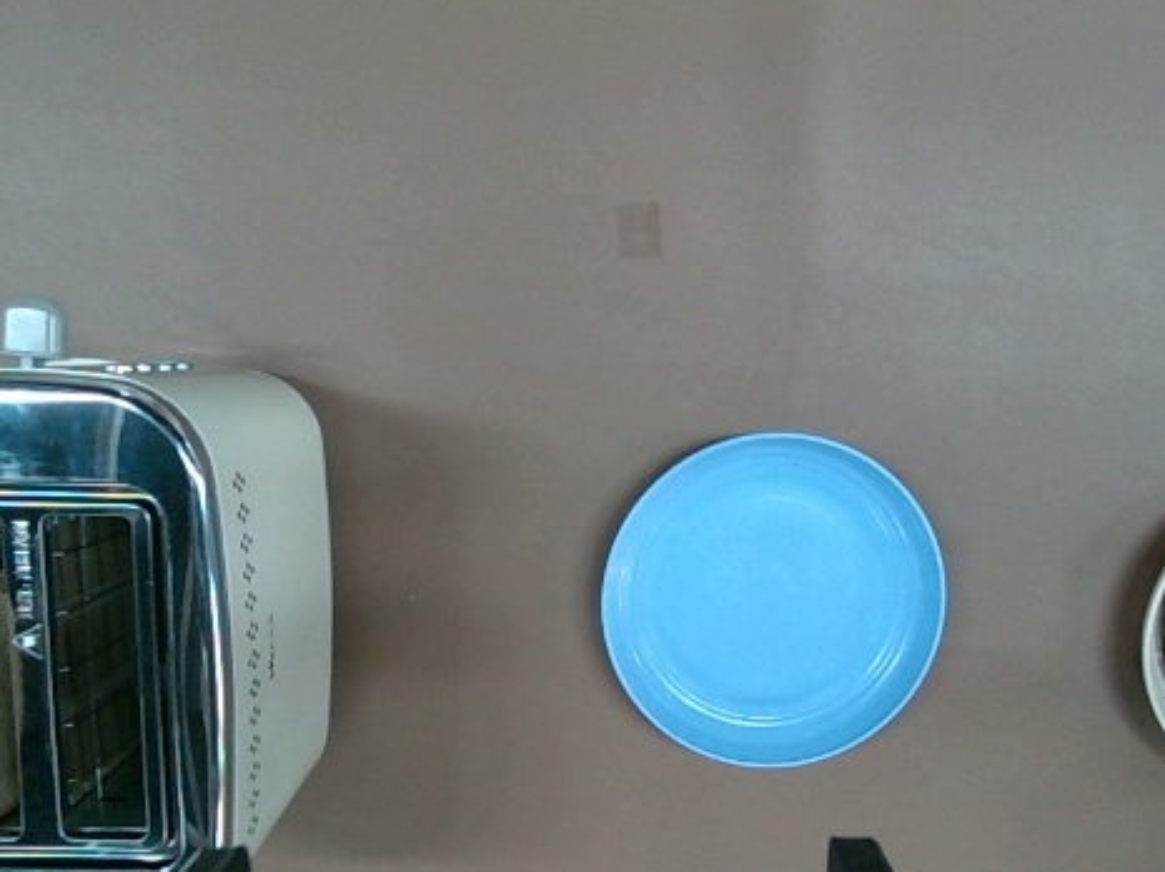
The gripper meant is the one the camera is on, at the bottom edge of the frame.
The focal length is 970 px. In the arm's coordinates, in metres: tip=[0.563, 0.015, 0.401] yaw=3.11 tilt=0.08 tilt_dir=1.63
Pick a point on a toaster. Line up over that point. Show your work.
Toaster: at (174, 610)
Going straight down, the gripper lands at: (587, 488)
Gap right in the picture ≈ -0.165 m
Gap up in the picture ≈ -0.018 m
Picture right, in the arm's axes = (cos(yaw), sin(yaw)) = (cos(3.11), sin(3.11)) = (-1.000, 0.032)
Picture up, in the arm's axes = (-sin(yaw), cos(yaw)) = (-0.032, -1.000)
Move = gap right · picture right + gap up · picture up = -0.165 · (-1.000, 0.032) + (-0.018) · (-0.032, -1.000) = (0.166, 0.013) m
Goal = tip + move = (0.563, 0.015) + (0.166, 0.013) = (0.729, 0.028) m
Distance to move = √(0.166² + 0.013²) = 0.167 m
Lined up before the move (within 0.02 m)? 0.167 ≥ 0.02, so no
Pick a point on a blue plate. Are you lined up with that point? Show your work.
Blue plate: at (772, 600)
Going straight down, the gripper lands at: (587, 488)
Gap right in the picture ≈ 0.108 m
Gap up in the picture ≈ -0.067 m
Picture right, in the arm's axes = (cos(yaw), sin(yaw)) = (cos(3.11), sin(3.11)) = (-1.000, 0.032)
Picture up, in the arm's axes = (-sin(yaw), cos(yaw)) = (-0.032, -1.000)
Move = gap right · picture right + gap up · picture up = 0.108 · (-1.000, 0.032) + (-0.067) · (-0.032, -1.000) = (-0.106, 0.070) m
Goal = tip + move = (0.563, 0.015) + (-0.106, 0.070) = (0.457, 0.085) m
Distance to move = √((-0.106)² + 0.070²) = 0.127 m
Lined up (within 0.02 m)? 0.127 ≥ 0.02, so no
